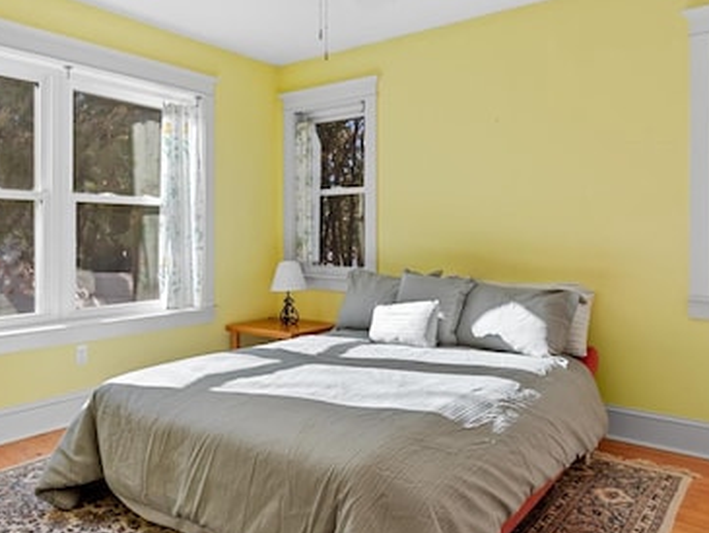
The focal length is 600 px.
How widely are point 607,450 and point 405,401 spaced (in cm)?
165

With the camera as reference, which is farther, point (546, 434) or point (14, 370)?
point (14, 370)

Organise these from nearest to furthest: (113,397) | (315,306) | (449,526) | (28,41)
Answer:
1. (449,526)
2. (113,397)
3. (28,41)
4. (315,306)

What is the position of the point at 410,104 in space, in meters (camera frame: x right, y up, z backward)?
(0.37, 1.13, -4.16)

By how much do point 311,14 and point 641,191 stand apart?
215cm

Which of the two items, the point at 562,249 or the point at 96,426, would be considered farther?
the point at 562,249

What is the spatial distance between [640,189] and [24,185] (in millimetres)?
3440

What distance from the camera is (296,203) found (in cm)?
480

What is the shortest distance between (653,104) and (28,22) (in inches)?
136

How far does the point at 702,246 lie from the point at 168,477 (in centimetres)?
279

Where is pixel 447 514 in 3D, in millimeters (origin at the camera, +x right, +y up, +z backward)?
(248, -686, -1794)

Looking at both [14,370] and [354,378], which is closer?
[354,378]

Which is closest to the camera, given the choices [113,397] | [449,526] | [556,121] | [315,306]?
[449,526]

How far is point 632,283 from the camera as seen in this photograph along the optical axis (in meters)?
3.49

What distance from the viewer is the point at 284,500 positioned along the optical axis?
75.0 inches

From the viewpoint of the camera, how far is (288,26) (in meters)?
3.84

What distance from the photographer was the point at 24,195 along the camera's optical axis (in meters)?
3.24

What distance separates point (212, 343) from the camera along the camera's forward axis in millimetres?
4405

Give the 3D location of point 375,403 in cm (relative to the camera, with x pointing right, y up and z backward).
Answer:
(7, -50, -229)

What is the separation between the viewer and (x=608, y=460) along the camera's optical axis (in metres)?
3.27

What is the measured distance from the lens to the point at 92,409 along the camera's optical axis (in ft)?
8.11

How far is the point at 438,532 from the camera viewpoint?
174 cm

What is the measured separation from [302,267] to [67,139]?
205cm
